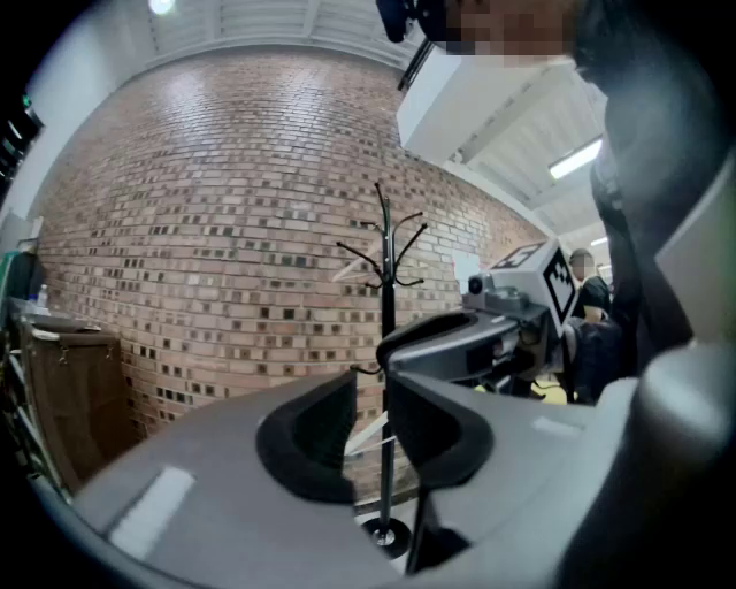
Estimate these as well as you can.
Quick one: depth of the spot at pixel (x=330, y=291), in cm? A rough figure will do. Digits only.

79

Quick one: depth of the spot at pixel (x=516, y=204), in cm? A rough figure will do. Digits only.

174

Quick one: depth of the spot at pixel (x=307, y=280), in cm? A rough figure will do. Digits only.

76

